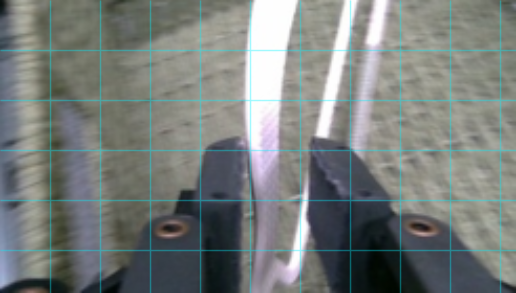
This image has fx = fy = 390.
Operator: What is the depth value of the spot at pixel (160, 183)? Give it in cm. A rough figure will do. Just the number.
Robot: 22
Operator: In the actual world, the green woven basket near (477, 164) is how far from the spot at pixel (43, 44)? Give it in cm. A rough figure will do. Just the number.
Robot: 21
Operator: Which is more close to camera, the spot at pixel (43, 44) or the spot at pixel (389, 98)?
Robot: spot at pixel (43, 44)
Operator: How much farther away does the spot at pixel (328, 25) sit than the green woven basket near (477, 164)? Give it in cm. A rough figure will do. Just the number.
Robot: 5
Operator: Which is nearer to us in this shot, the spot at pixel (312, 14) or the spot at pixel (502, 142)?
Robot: spot at pixel (502, 142)
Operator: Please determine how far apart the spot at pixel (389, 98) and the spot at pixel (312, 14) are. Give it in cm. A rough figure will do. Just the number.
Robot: 8
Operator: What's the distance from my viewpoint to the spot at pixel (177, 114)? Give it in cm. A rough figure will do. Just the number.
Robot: 24
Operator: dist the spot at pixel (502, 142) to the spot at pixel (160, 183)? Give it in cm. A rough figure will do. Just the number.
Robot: 19
